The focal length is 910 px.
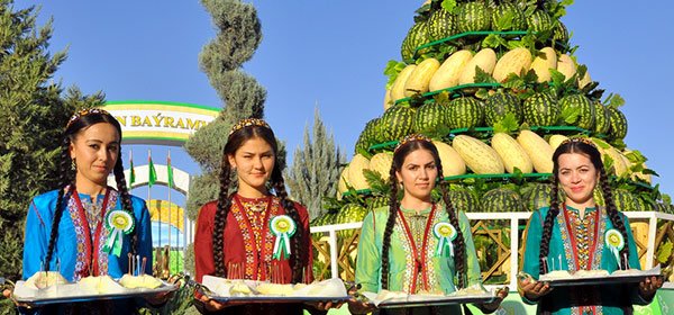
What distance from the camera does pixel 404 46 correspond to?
1208cm

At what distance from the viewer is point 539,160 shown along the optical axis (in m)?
9.70

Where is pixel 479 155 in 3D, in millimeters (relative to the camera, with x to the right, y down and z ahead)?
(1499, -18, 9594)

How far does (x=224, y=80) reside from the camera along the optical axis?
18406 millimetres

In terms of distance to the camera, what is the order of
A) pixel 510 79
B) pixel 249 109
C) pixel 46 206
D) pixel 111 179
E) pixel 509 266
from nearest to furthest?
1. pixel 46 206
2. pixel 509 266
3. pixel 510 79
4. pixel 249 109
5. pixel 111 179

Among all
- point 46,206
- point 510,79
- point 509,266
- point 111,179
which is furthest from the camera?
point 111,179

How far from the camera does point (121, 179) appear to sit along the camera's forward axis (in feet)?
15.6

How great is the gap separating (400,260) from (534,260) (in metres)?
0.73

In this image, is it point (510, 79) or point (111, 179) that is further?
point (111, 179)

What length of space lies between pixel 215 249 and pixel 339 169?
70.8ft

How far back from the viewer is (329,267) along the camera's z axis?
9336 millimetres

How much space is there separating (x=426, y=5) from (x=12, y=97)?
5442 mm

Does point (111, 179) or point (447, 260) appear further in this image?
point (111, 179)

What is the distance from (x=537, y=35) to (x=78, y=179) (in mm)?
7390

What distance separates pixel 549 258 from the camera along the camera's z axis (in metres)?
4.91

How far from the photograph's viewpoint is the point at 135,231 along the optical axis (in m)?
4.61

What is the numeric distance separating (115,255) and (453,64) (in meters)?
6.74

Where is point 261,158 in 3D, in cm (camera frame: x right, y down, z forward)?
(-39, 0, 467)

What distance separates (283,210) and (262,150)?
1.17ft

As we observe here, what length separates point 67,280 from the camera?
430cm

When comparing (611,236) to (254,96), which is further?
(254,96)

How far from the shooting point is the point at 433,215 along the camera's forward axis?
16.5ft

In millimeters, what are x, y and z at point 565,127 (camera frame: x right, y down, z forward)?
(2555, -333, 10164)
